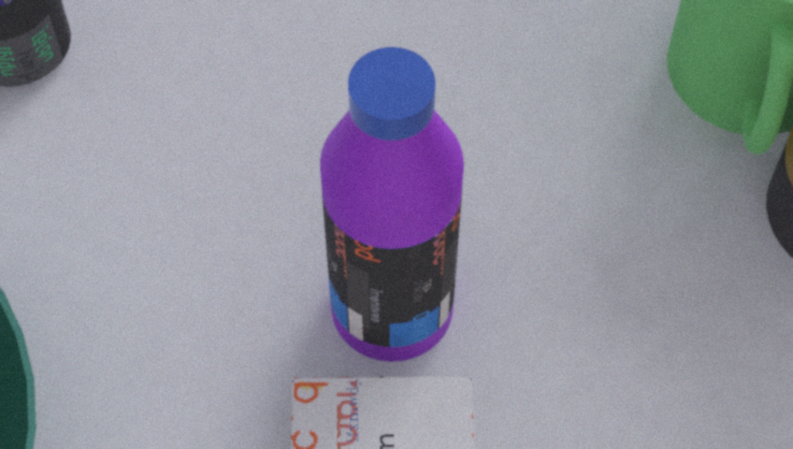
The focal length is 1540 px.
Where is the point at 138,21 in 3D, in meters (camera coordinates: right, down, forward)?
(-0.125, -0.099, 0.748)

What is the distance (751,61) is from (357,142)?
216 millimetres

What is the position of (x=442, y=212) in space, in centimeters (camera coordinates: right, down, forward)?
(1.7, -0.4, 56.3)

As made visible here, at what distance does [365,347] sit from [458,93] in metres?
0.143

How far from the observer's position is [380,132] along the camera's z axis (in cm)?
52.4

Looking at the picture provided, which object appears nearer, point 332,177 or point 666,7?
point 332,177

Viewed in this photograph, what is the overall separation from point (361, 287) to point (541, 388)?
100mm

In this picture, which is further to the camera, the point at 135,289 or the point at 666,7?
the point at 666,7

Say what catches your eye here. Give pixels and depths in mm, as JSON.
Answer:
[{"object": "mug", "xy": [736, 65], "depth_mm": 676}]

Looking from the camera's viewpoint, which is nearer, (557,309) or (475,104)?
(557,309)

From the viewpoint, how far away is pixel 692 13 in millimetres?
681

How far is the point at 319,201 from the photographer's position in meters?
0.698

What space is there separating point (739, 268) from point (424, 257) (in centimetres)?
17.2

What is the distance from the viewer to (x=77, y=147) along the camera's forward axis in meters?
0.712

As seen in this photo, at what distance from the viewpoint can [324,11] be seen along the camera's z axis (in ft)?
2.463

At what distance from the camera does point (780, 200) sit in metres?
0.674

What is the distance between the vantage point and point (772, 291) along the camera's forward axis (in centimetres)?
67.6

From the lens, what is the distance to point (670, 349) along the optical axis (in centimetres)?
66.3
